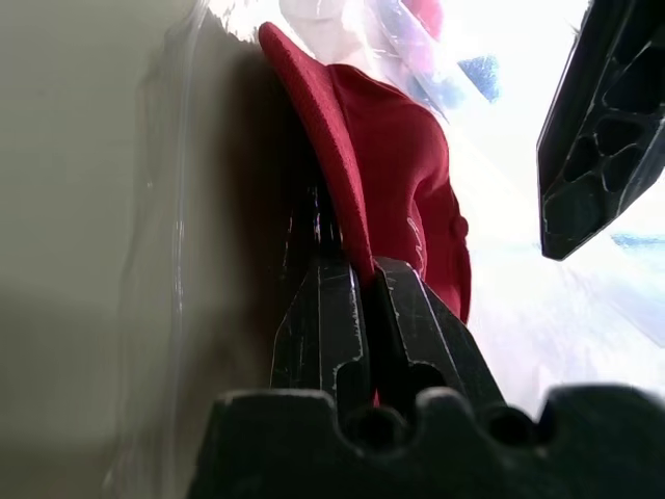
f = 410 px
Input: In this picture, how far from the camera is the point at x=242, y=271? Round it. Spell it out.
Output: Ten centimetres.
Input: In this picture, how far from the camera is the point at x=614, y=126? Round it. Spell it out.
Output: Nine centimetres.
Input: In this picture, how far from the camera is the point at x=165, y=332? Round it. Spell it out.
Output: Nine centimetres.
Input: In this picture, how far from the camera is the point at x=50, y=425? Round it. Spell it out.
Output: Seven centimetres.
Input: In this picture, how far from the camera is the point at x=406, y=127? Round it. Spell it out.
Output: Fourteen centimetres.
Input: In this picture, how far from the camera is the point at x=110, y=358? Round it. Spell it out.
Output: Eight centimetres.
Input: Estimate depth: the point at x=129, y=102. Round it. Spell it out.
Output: Nine centimetres.
